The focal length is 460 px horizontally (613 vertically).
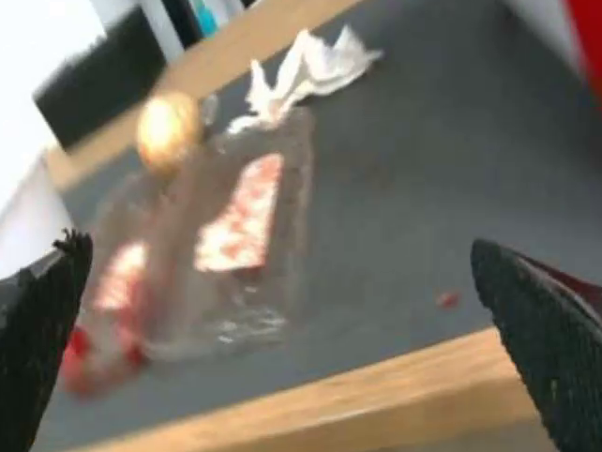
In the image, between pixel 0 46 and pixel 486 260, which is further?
pixel 0 46

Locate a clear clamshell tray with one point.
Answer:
(207, 249)

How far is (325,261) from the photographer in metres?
0.296

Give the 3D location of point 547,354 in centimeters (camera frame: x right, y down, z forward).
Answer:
(5.1, 2.0, 10.0)

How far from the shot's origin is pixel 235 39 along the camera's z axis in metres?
0.720

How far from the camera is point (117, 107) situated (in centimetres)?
78.2

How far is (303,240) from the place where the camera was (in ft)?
1.045

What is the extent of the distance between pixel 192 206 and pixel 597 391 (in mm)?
345

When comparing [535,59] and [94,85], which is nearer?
[535,59]

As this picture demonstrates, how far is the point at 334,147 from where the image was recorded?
1.215 ft

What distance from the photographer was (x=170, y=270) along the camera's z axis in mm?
356

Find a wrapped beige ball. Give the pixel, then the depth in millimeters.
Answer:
(167,129), 465 millimeters

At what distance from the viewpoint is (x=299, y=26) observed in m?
0.604

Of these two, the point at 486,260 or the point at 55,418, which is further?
the point at 55,418

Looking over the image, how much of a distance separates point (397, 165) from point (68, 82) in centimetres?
66.2

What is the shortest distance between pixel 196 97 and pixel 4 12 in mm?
499

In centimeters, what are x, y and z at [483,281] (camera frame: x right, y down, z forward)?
(4.7, 1.1, 12.5)

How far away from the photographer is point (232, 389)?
26.4cm

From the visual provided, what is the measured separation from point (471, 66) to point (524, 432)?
0.726 ft

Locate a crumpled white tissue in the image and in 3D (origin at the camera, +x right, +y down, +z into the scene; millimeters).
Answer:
[308,72], at (6, -107, 430)
